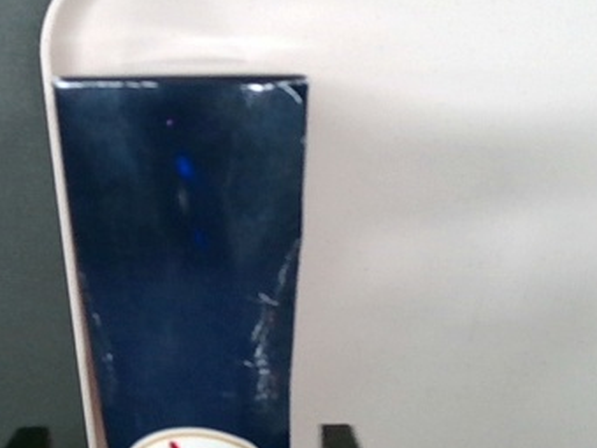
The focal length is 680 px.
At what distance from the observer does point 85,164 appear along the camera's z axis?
151 millimetres

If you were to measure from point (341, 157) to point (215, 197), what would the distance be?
6.9 cm

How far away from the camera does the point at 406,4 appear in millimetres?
205

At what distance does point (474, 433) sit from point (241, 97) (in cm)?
16.8

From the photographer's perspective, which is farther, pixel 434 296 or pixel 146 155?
pixel 434 296

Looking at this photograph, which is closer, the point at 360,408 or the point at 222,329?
the point at 222,329

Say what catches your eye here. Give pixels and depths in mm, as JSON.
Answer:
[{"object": "tray", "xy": [538, 234], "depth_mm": 231}, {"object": "cookie box", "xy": [181, 373], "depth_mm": 156}]

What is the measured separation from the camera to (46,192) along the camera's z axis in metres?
0.199

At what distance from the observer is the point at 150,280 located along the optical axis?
15.3 centimetres

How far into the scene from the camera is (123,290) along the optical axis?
155 millimetres

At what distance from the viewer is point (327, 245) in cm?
21.8

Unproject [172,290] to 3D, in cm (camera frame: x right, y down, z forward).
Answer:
(-2.9, 1.5, 15.3)

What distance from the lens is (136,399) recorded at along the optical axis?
0.519 feet

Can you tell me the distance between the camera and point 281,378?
0.524 ft

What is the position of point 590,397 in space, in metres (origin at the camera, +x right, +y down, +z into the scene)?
(0.106, 0.064, 0.260)

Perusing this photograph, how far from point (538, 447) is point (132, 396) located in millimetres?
171

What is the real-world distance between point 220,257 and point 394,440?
0.424ft
